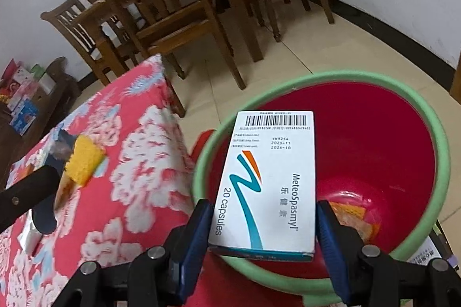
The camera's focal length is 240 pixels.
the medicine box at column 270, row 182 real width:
49 mm
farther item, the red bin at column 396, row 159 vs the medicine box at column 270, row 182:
The red bin
